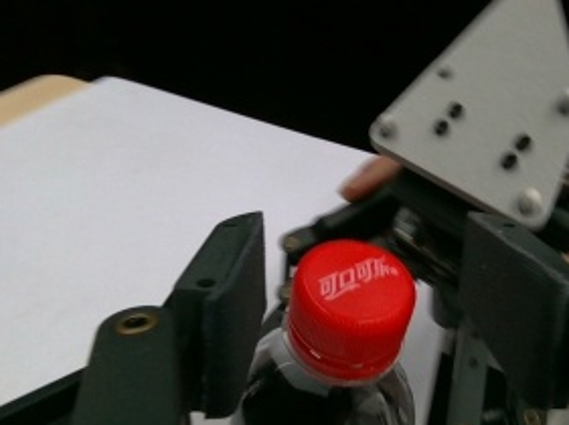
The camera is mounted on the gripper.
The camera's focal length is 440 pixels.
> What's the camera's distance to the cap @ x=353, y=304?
Roughly 10.4 centimeters.
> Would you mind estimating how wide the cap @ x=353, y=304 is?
Roughly 2.9 centimeters.
